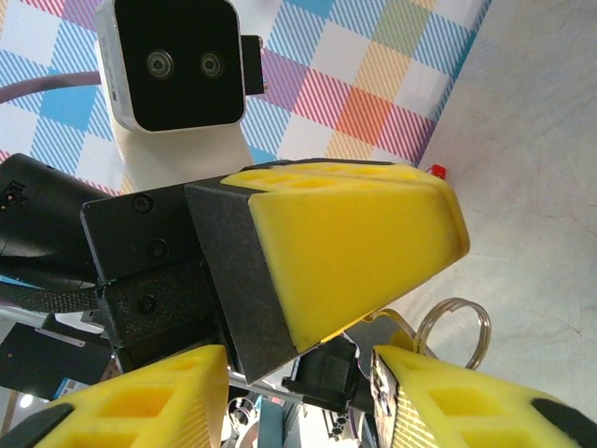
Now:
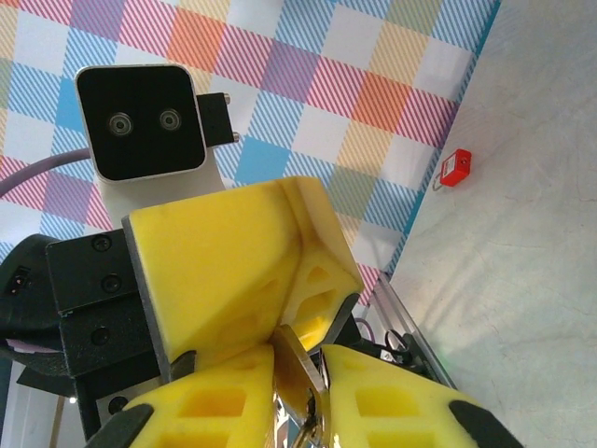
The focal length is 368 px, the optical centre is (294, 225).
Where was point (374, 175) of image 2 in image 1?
hidden
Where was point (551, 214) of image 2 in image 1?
[515, 227]
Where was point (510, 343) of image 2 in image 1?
[475, 343]
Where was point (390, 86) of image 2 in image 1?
[373, 101]
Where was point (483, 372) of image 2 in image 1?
hidden
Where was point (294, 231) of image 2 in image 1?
moved
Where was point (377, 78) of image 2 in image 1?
[361, 93]
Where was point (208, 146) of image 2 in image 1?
moved
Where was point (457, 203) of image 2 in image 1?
hidden
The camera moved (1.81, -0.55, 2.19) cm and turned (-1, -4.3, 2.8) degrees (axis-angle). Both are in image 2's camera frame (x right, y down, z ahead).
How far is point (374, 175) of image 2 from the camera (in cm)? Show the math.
Same point in image 1: hidden, so can't triangulate
Depth by eye ≈ 70.3 cm
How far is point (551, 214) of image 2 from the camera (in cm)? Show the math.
Same point in image 1: (515, 227)
Lens distortion: small
With the camera's turn undone = (515, 227) rotated by (1, 4.3, -2.8) degrees = (554, 208)
Disparity in y = 208 − 214 = -6 px, too small to triangulate
Depth by eye ≈ 34.0 cm
